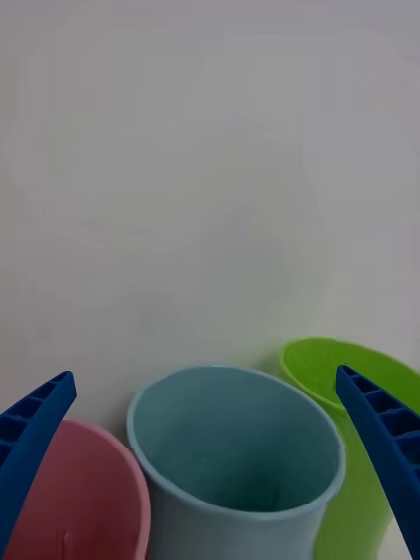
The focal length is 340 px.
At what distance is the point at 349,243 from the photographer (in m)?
0.447

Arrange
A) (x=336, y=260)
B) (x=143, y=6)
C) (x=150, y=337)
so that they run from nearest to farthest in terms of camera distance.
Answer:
1. (x=143, y=6)
2. (x=150, y=337)
3. (x=336, y=260)

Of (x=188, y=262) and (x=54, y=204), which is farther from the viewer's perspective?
(x=188, y=262)

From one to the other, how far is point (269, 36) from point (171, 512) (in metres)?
0.377

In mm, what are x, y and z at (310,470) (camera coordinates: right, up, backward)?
(84, -157, -284)

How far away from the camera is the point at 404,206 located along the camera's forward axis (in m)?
0.496

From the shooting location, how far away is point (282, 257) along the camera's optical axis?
1.244 feet

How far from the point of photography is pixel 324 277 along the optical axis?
436mm

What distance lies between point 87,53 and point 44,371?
0.230 metres

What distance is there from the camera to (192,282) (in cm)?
31.8

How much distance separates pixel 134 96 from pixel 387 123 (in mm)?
325

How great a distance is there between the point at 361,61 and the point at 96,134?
31.1 centimetres

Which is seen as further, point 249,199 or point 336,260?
point 336,260

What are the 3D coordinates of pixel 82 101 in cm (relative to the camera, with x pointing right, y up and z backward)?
(-8.5, 12.2, -23.1)

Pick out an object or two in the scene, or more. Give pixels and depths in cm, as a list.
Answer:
- pink bin (79, 499): 24.1 cm
- light blue bin (236, 454): 34.3 cm

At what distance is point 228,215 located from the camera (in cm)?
31.8

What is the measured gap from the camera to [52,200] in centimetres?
23.2

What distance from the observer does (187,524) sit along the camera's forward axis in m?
0.198
